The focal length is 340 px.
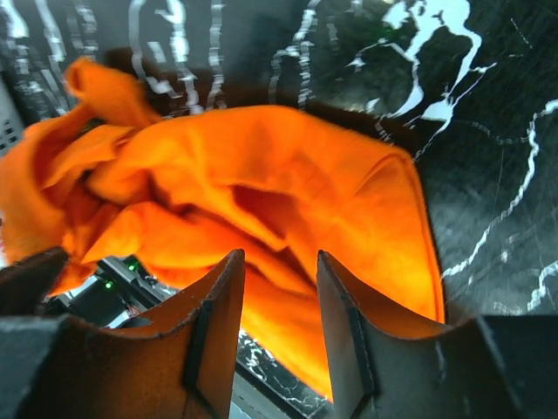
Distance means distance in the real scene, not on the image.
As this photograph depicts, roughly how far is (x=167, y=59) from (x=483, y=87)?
151 millimetres

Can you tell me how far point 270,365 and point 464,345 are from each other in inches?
13.53

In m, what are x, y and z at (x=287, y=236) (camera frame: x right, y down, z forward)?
(0.003, 0.012, 0.178)

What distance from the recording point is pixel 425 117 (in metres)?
0.120

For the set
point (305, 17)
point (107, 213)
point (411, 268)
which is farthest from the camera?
point (107, 213)

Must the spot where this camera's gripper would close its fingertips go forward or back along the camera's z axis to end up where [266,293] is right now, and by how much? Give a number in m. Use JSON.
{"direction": "forward", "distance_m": 0.041}

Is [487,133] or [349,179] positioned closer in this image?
[487,133]

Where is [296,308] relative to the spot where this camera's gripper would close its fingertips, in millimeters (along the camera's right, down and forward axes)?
(9, 32, 34)

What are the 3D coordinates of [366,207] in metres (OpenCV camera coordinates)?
(0.037, -0.003, 0.151)

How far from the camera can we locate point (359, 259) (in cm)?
17.2

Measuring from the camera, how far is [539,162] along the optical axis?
0.352 ft

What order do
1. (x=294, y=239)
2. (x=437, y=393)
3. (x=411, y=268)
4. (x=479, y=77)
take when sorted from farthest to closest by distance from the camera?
1. (x=294, y=239)
2. (x=411, y=268)
3. (x=479, y=77)
4. (x=437, y=393)

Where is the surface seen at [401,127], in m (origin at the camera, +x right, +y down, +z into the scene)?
(0.044, -0.032, 0.127)

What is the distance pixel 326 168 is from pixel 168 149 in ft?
0.258

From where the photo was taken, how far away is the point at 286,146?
14.7 centimetres

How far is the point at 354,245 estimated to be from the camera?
16.9cm

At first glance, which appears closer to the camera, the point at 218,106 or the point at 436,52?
the point at 436,52

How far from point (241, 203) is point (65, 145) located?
0.121 metres

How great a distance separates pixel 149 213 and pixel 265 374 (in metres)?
0.251

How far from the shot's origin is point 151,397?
54mm

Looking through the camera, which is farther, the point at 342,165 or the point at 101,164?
the point at 101,164

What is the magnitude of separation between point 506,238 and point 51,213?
0.743 feet

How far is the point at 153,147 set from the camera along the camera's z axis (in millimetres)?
172

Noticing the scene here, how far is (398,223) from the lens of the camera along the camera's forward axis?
147 mm

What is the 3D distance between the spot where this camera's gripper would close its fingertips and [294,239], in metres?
0.030

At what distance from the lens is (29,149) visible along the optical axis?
18.0 cm

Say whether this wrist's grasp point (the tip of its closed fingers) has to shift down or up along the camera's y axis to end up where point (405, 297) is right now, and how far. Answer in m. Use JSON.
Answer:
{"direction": "down", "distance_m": 0.022}
